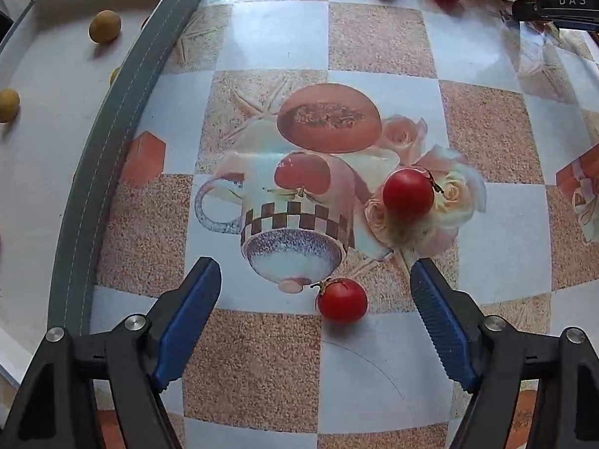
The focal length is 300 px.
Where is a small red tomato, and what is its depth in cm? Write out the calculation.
Pixel: (342, 300)
Opposite edges: (316, 301), (368, 301)
Span in the image = 368 - 316 = 52 px
True span ≈ 2.1 cm
Distance from the camera = focal length × true span / span in the image = 300 × 2.1 / 52 = 12.1 cm
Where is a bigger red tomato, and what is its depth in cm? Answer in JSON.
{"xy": [408, 194], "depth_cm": 12.3}
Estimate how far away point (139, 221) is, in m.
0.137
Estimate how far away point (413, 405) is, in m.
0.111
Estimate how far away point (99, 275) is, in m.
0.127
